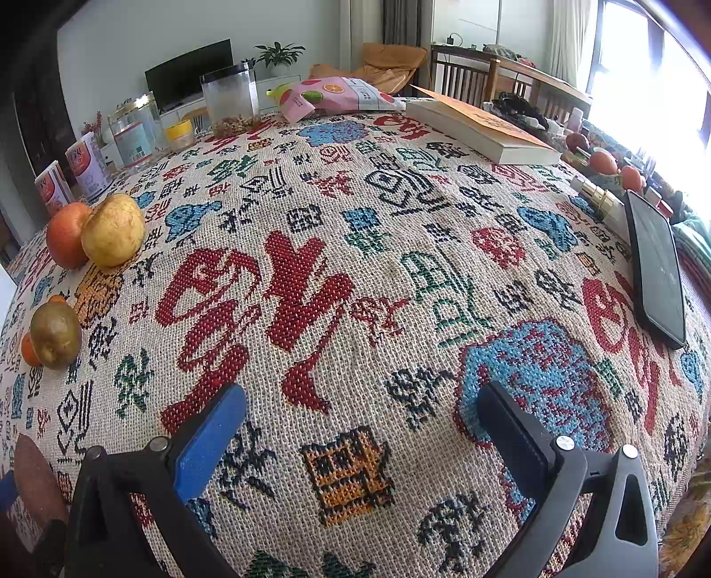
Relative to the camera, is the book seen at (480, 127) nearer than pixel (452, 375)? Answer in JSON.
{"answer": false}
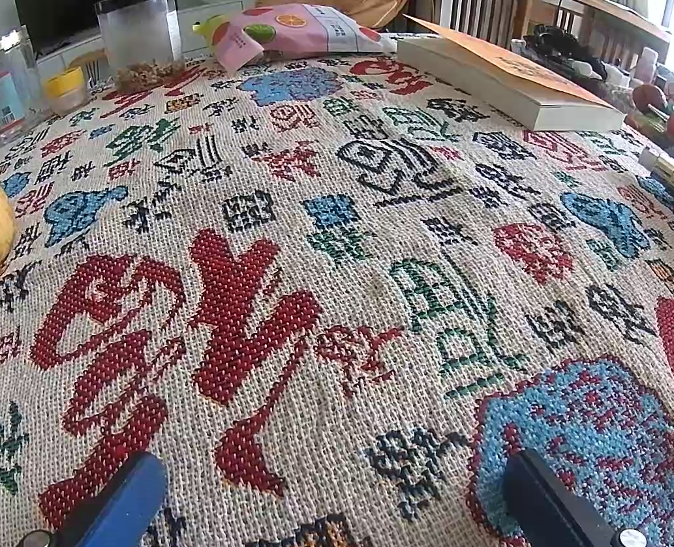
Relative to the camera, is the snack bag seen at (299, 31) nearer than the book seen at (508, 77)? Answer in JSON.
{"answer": false}
